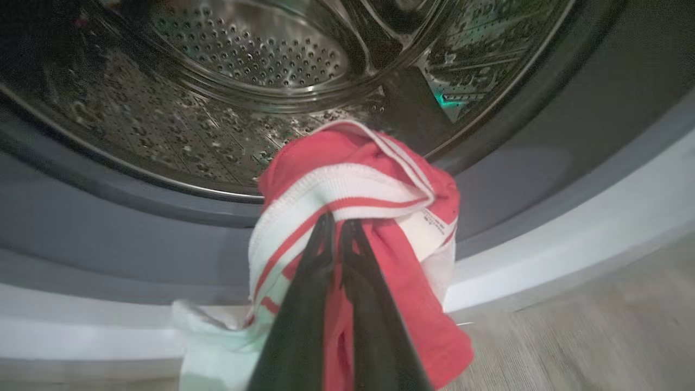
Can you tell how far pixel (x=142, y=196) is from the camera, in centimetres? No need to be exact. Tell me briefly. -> Pixel (x=142, y=196) lies at roughly 19cm from the camera.
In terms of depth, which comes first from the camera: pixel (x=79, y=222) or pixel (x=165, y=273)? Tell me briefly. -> In the comparison between pixel (x=79, y=222) and pixel (x=165, y=273), the closer to the camera is pixel (x=79, y=222).
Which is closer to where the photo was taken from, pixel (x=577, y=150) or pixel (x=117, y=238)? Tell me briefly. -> Comparing pixel (x=577, y=150) and pixel (x=117, y=238), the smaller distance from the camera belongs to pixel (x=577, y=150).
